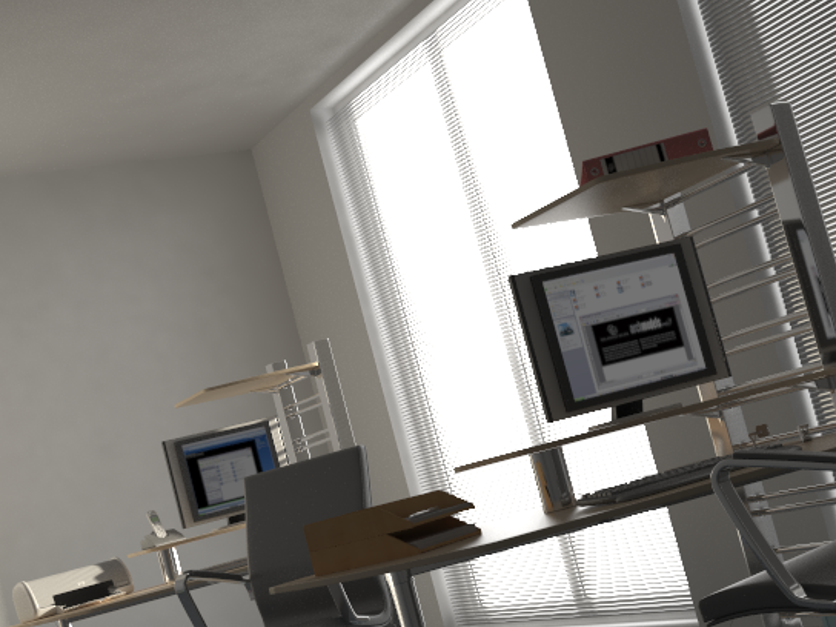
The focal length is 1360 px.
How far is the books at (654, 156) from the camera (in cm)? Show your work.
Opposite edges: (579, 173), (710, 138)
Actual size ≈ 35.0 cm
Apparent size = √((710 - 579)² + (173 - 138)²) = 136 px
Distance = focal length × actual size / apparent size = 1360 × 35.0 / 136 = 350.0 cm
